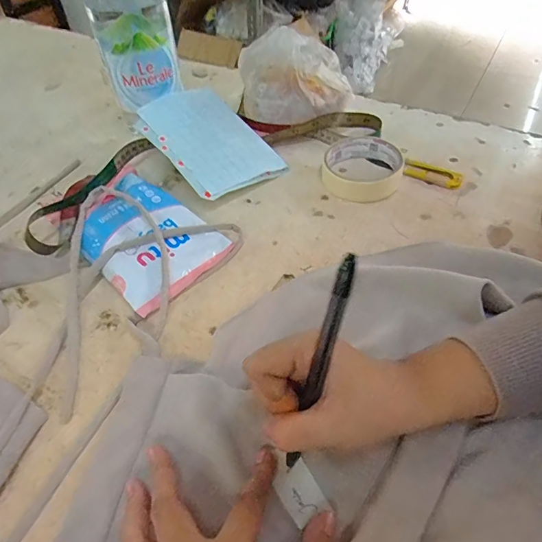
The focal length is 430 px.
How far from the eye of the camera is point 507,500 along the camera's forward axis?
239mm

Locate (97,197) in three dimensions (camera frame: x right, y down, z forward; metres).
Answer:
(-0.170, -0.072, 0.415)

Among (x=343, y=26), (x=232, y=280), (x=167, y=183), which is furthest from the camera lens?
(x=343, y=26)

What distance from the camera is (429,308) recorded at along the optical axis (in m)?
0.339

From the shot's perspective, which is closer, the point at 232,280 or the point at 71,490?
the point at 71,490

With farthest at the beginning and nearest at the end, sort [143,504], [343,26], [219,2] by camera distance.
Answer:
[343,26], [219,2], [143,504]

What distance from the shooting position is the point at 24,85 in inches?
24.69

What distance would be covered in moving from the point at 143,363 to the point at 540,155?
1.561ft

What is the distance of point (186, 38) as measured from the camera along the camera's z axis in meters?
1.656

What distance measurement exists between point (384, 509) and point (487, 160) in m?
0.398

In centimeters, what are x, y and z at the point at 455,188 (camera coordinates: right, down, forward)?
(19.4, -8.7, 44.7)

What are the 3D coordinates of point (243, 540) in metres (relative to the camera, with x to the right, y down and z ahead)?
(-0.014, 0.137, 0.215)

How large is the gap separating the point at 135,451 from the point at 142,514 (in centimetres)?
4.9

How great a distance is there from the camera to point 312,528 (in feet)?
0.799

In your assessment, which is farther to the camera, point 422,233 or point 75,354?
point 422,233

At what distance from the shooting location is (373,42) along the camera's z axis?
6.525 feet

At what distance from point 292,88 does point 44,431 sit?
411 mm

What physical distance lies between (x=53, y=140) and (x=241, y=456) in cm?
48.0

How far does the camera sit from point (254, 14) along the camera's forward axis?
1.402 m

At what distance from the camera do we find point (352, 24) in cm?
190.6

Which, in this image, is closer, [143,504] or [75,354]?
[143,504]

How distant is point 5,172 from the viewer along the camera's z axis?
0.505 m

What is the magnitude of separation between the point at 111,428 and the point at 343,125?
0.421m
